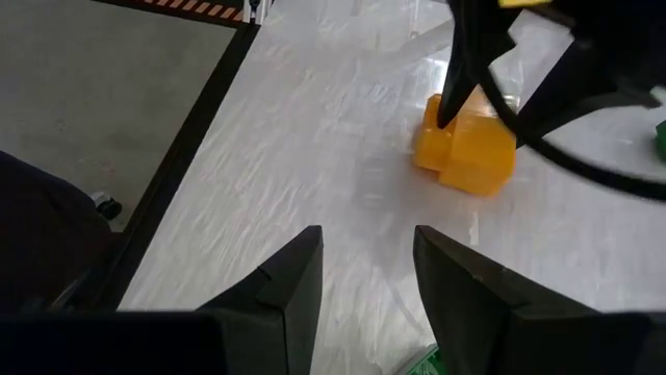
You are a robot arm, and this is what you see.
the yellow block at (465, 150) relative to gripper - Right 2.7 inches / up 0.2 inches / forward 4.0 inches
